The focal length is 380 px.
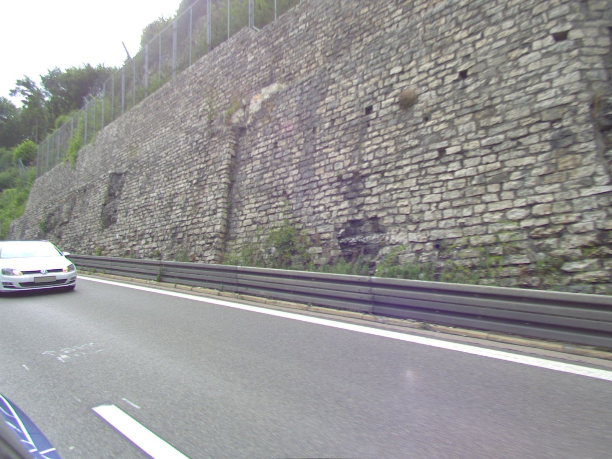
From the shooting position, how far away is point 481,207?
6704mm

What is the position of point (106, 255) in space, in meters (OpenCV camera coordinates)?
(-8.62, 1.08, 16.81)

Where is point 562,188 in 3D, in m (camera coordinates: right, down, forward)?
(4.10, -0.63, 5.97)

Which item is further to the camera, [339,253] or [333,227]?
[333,227]

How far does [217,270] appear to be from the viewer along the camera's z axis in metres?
10.2

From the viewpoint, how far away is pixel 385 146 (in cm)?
843

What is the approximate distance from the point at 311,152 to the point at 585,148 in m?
6.01

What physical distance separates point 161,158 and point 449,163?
1185 centimetres

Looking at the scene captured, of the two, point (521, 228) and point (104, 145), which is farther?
point (104, 145)

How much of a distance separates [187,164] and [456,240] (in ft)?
33.4

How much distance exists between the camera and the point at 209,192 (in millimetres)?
12400

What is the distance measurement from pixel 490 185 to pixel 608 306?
2.71 meters

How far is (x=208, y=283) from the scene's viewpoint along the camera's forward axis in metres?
10.4

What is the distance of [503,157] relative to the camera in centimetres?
662

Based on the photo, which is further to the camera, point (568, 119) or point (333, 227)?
point (333, 227)

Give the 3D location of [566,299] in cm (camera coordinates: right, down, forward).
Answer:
(338, 88, 483)

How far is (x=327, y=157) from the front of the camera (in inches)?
375

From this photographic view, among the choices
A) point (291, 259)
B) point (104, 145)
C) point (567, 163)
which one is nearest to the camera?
point (567, 163)

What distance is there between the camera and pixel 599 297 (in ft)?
14.9

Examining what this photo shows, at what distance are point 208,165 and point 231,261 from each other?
354cm

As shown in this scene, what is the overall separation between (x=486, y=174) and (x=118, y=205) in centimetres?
1559

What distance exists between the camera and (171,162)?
48.2 ft

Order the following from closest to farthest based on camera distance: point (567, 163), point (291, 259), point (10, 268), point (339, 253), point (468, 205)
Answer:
point (567, 163)
point (468, 205)
point (339, 253)
point (291, 259)
point (10, 268)
